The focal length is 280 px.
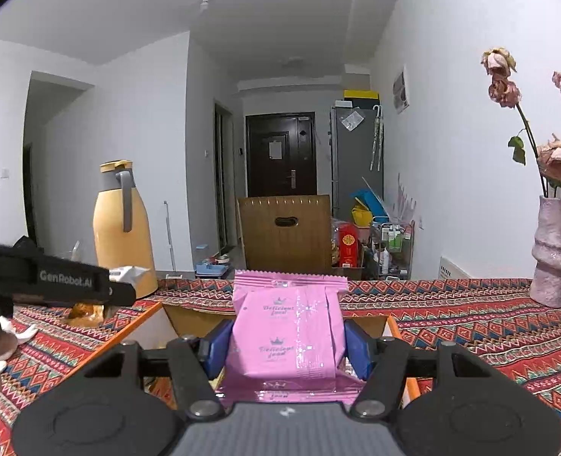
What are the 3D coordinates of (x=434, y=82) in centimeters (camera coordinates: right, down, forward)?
(88.0, -87.8, 131.3)

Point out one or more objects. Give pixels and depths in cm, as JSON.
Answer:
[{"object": "pink snack packet", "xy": [287, 326], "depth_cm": 13.1}]

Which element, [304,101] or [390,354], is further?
[304,101]

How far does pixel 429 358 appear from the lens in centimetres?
7.6

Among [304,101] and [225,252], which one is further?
[304,101]

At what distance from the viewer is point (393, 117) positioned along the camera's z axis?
7.674ft

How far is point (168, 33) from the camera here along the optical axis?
2.380 meters

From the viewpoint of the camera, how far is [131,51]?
2.495 m

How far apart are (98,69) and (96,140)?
977 mm

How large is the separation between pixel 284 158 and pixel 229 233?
1672mm

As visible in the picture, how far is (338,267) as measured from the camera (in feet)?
5.722

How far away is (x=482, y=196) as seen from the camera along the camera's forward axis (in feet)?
3.159

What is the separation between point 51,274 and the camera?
0.099 m

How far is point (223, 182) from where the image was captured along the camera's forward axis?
3.928m

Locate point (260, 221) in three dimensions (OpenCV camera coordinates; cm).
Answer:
(-8.4, -2.9, 117.0)

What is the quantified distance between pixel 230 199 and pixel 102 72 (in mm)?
2628

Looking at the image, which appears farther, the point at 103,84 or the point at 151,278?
the point at 103,84
